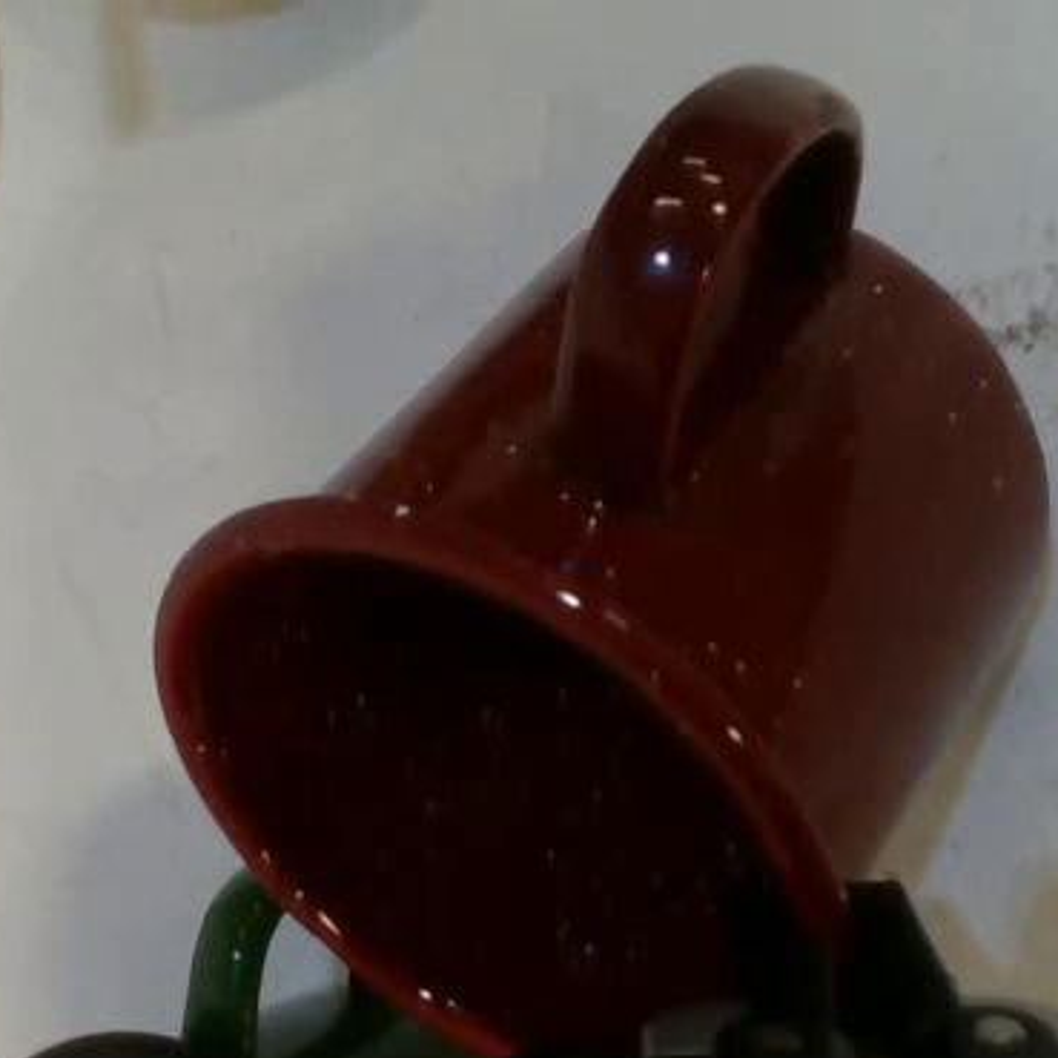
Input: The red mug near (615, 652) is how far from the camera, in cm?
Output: 15.8 centimeters
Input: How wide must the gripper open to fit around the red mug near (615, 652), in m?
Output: 0.068 meters
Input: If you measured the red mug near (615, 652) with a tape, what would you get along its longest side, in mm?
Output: 109 millimeters
